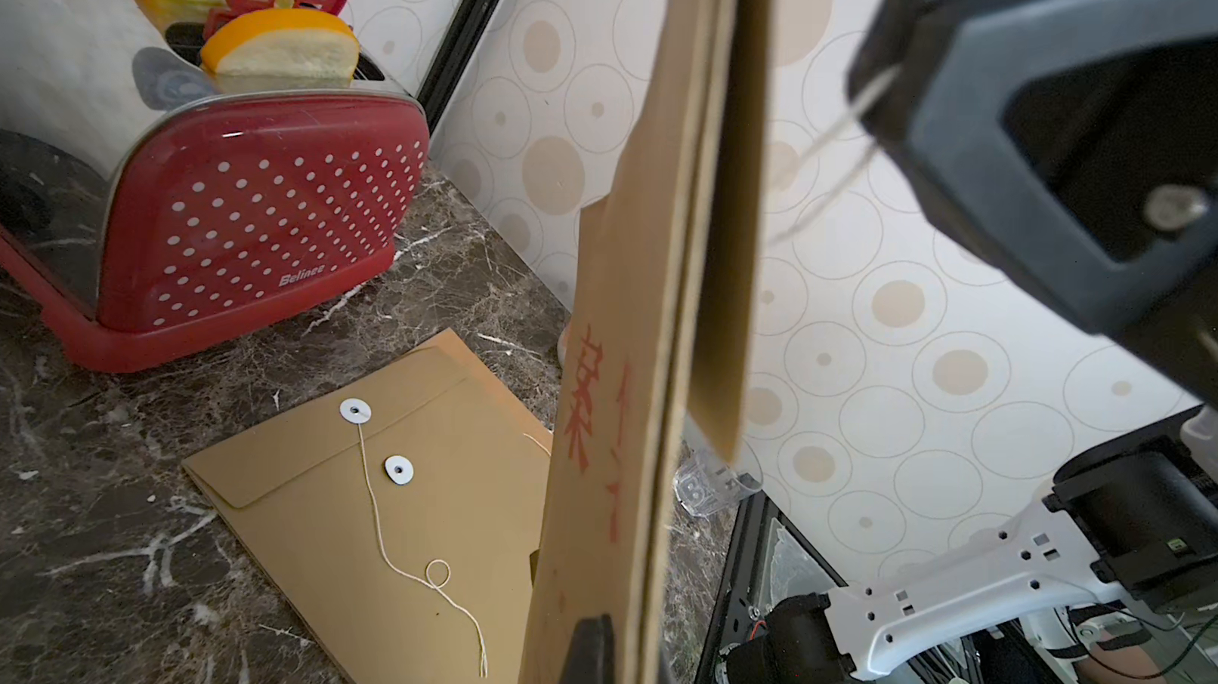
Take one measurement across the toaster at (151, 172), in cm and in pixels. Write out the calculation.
Real span ≈ 20.5 cm
Edges: (79, 365), (202, 37)
Apparent span = √((202 − 79)² + (365 − 37)²) = 350 px
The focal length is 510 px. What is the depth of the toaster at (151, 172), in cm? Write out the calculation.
Depth = focal length × real span ÷ apparent span = 510 × 20.5 ÷ 350 = 29.9 cm
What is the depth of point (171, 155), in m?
0.268
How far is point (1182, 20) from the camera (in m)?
0.063
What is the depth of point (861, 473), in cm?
73.3
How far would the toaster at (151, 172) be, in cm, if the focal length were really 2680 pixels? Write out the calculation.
Depth = focal length × real span ÷ apparent span = 2680 × 20.5 ÷ 350 = 157.0 cm
